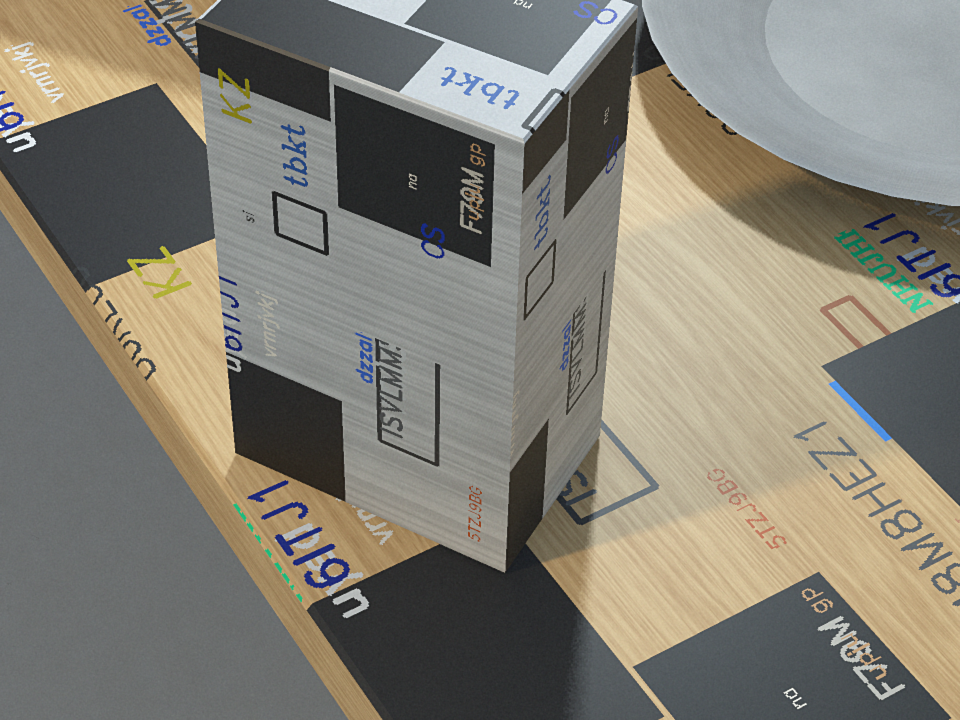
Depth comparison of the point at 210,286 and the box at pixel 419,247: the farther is the point at 210,286.
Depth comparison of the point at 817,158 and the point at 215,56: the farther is the point at 817,158.
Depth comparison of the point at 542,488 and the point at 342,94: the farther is the point at 542,488.
